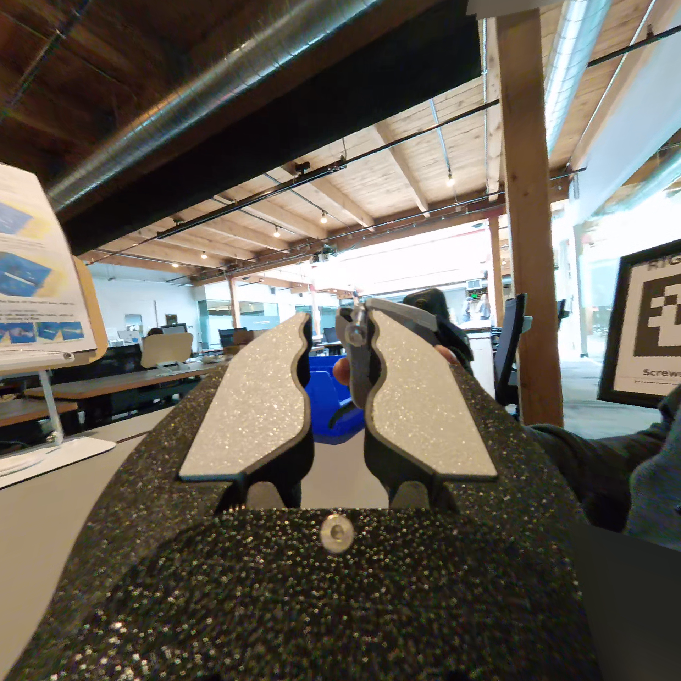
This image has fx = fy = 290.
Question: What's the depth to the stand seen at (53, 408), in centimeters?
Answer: Roughly 50.1 centimeters.

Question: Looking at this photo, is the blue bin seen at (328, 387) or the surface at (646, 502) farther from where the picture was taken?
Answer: The blue bin seen at (328, 387).

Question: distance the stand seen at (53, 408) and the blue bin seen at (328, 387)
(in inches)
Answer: Roughly 19.4 inches.

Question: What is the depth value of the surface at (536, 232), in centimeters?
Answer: Roughly 144.6 centimeters.

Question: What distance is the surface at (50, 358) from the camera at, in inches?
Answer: Roughly 19.2 inches.

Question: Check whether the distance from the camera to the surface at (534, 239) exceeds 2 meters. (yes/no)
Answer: No.

